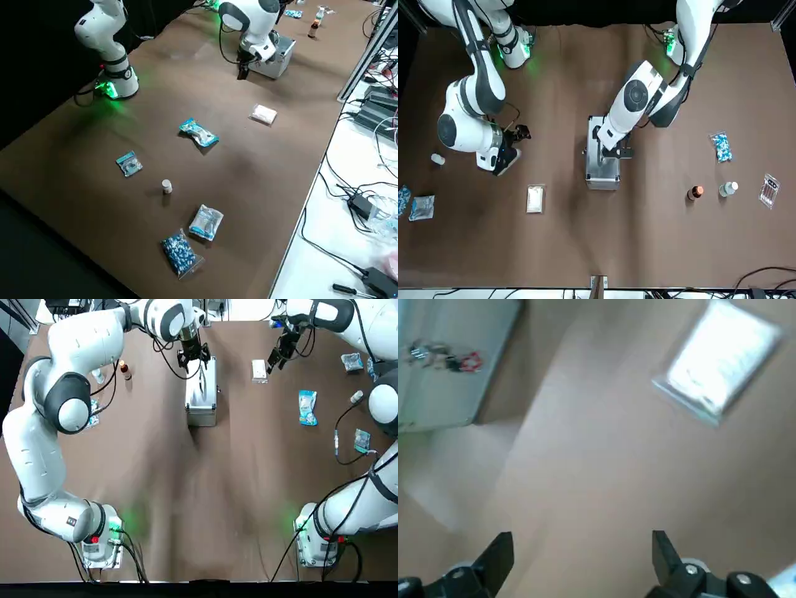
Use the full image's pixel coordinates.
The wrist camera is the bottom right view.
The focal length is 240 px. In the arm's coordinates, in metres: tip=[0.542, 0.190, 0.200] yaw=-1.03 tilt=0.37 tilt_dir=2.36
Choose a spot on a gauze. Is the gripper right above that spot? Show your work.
Gauze: at (720, 354)
Spot straight below the gripper: (642, 460)
Error right in the image ≈ 0.087 m
Error up in the image ≈ 0.133 m
Image right, in the arm's axes = (cos(yaw), sin(yaw)) = (cos(-1.03), sin(-1.03)) = (0.515, -0.857)
Image up, in the arm's axes = (-sin(yaw), cos(yaw)) = (0.857, 0.515)
Move = error right × image right + error up × image up = 0.087 × (0.515, -0.857) + 0.133 × (0.857, 0.515) = (0.159, -0.006) m
New position = tip + move = (0.542, 0.190) + (0.159, -0.006) = (0.701, 0.184) m
Distance to move = √(0.159² + (-0.006)²) = 0.159 m
Lined up (within 0.02 m)? 0.159 ≥ 0.02, so no
